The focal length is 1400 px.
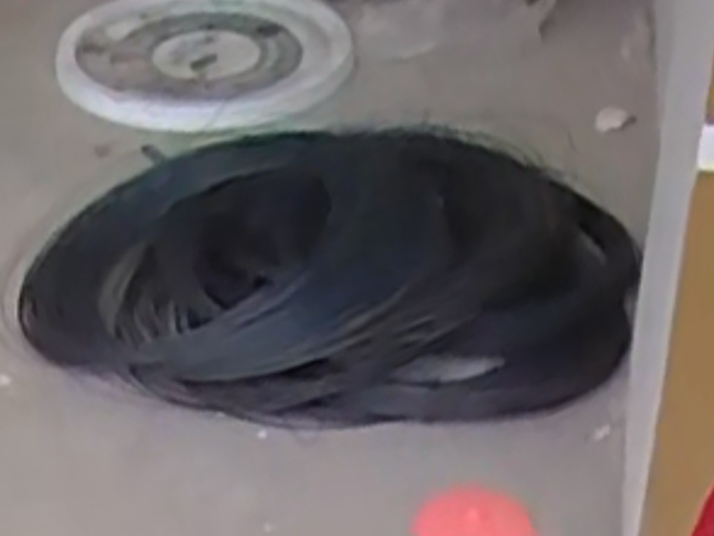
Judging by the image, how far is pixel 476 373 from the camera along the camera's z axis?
99.8cm

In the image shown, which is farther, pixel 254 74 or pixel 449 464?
pixel 254 74

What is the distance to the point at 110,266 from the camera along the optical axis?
1.10 metres

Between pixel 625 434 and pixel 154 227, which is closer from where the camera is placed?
pixel 625 434

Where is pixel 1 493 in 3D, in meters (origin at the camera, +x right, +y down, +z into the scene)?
(-0.225, 0.142, 0.880)

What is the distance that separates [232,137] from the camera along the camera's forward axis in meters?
1.24

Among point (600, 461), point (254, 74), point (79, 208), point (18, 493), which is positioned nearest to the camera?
point (18, 493)

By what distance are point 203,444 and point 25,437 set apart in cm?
11.5

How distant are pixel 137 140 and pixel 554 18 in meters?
0.65

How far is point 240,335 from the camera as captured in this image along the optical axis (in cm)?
92.9

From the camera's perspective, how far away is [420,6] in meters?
1.42

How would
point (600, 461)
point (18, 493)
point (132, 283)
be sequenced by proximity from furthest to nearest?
1. point (132, 283)
2. point (600, 461)
3. point (18, 493)

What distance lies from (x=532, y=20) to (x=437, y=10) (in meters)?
0.23

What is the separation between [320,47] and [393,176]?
0.29 m

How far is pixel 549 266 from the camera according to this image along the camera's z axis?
1.11 m

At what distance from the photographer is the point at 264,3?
52.96 inches

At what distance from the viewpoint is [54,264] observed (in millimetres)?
1129

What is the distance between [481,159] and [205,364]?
1.328ft

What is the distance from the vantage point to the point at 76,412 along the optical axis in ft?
2.99

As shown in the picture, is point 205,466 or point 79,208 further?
point 79,208

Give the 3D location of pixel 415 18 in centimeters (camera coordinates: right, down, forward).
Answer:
(5.9, -25.3, 142.3)

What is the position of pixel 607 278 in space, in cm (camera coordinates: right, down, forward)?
(19.7, 0.9, 110.5)

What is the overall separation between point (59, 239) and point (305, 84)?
31.9 centimetres
